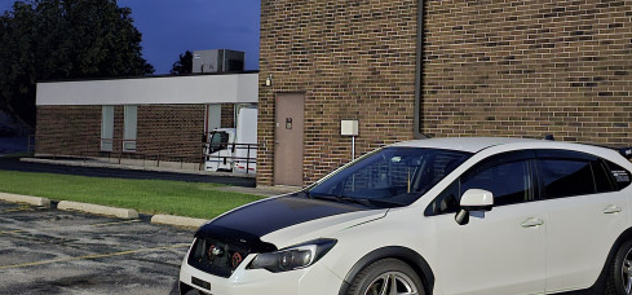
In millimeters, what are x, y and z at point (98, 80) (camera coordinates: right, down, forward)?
(-10784, -3319, 40872)

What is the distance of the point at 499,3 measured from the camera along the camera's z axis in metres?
15.6

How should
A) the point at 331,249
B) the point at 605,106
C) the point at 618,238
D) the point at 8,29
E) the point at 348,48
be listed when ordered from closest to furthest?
the point at 331,249 < the point at 618,238 < the point at 605,106 < the point at 348,48 < the point at 8,29

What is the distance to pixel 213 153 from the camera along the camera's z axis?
33937 mm

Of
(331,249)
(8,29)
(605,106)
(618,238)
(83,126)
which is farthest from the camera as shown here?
(8,29)

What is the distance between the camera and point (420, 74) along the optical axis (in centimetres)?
1683

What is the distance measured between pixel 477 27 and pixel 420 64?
1.47 meters

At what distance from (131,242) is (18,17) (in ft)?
150

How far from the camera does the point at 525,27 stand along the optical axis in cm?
1521

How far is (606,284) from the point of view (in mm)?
7022

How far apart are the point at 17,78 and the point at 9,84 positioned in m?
0.61

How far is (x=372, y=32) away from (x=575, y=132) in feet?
17.2

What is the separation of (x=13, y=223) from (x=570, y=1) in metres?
10.2

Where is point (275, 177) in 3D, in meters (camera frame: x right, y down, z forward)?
(-0.99, 0.74, 20.48)

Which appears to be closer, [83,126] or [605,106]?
[605,106]

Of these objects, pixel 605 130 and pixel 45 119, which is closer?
pixel 605 130

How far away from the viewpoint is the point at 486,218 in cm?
629

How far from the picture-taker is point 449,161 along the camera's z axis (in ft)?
21.8

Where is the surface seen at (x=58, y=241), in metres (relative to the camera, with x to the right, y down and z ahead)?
(-3.39, 1.23, 10.99)

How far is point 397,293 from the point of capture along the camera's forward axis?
5816mm

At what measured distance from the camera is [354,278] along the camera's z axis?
18.3 feet

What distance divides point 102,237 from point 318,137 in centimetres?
839
